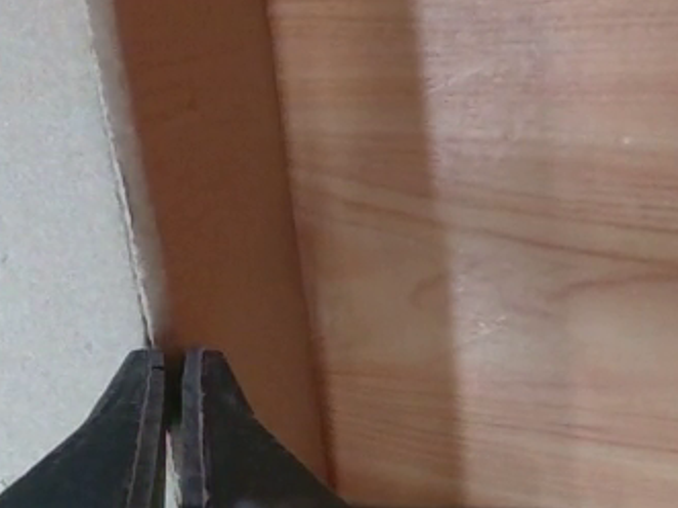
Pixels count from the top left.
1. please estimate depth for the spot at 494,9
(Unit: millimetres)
163
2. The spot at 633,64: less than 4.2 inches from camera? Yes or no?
no
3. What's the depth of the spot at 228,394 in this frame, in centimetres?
11.4
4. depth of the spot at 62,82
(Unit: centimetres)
13.5
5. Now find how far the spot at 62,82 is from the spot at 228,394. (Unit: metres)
0.058
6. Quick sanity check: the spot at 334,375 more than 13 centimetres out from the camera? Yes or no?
yes
